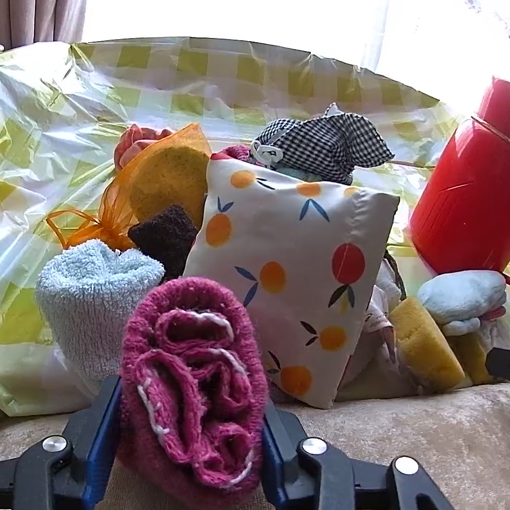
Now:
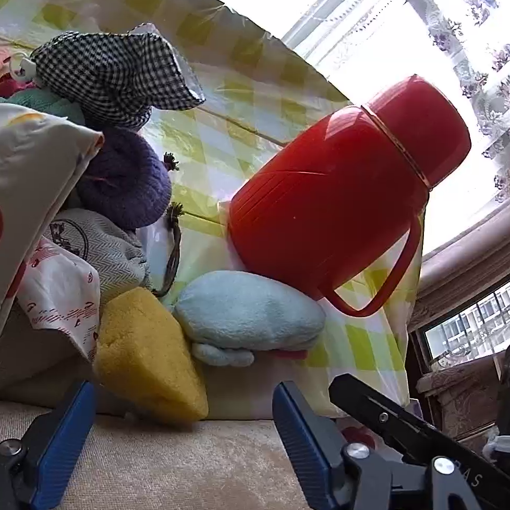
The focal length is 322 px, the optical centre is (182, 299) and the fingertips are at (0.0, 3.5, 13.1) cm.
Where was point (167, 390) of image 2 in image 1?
[447, 358]
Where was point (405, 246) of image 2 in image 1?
out of view
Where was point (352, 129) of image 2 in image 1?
[473, 139]
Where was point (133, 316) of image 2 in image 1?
[418, 314]
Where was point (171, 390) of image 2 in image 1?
[447, 355]
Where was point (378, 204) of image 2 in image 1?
out of view
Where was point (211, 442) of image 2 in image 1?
[472, 394]
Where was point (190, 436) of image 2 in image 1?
[457, 393]
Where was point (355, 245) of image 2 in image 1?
[506, 231]
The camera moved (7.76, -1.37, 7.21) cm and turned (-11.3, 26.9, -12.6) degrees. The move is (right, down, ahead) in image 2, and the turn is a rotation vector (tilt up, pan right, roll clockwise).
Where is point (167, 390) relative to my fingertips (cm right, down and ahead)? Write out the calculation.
Same point in image 1: (447, 358)
Lens distortion: too large to triangulate
Depth by eye ≈ 13.7 cm
Right of the camera = (x − centre x) × depth ÷ focal length = (167 − 182) × 13.7 ÷ 322 = -0.6 cm
Down from the camera = (y − centre y) × depth ÷ focal length = (390 − 299) × 13.7 ÷ 322 = 3.9 cm
Offset = (right, down, depth) − fingertips = (-0.6, 3.9, 13.7) − (0.0, 3.5, 13.1) = (-0.6, 0.4, 0.6) cm
Between the fingers? maybe
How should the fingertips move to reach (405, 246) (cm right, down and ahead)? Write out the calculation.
Same point in image 1: out of view, so can't triangulate
Depth by eye ≈ 20.3 cm
Right of the camera ≈ 17.3 cm
Down from the camera ≈ -4.2 cm
Offset = (right, down, depth) − fingertips = (17.3, -4.2, 20.3) − (0.0, 3.5, 13.1) = (17.3, -7.7, 7.2) cm
Between the fingers? no
